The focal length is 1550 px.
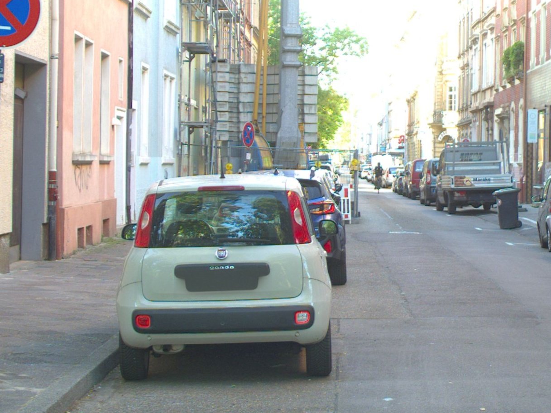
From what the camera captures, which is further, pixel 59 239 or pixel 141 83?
pixel 141 83

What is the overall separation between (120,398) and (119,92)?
1897 cm

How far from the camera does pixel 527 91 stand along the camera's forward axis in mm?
66491

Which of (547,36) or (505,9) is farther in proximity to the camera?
(505,9)

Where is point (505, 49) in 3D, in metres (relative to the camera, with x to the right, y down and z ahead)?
(11.37, -7.75, 76.49)

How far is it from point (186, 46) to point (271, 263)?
2820cm

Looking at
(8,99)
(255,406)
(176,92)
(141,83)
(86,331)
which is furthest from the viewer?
(176,92)

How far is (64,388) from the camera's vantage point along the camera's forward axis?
10.7 m

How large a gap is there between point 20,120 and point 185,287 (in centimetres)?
974

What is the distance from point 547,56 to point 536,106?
364 cm

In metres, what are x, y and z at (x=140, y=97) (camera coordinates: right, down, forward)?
(-2.78, -2.22, 31.98)

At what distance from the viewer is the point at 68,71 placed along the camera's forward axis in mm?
23491

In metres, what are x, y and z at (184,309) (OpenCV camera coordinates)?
(-0.66, 0.74, 11.29)

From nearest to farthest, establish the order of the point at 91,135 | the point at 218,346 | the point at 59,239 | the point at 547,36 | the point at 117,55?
the point at 218,346, the point at 59,239, the point at 91,135, the point at 117,55, the point at 547,36

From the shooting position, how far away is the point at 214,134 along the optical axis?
49403 mm

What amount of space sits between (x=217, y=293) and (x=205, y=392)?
72 centimetres

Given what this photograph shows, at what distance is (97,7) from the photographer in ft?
83.5

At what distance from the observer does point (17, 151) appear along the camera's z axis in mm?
20276

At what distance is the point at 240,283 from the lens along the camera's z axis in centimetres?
1129

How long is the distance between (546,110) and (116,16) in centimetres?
3037

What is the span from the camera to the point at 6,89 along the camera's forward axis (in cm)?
1972

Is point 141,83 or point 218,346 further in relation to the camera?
point 141,83

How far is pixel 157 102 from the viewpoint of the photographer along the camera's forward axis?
3564cm
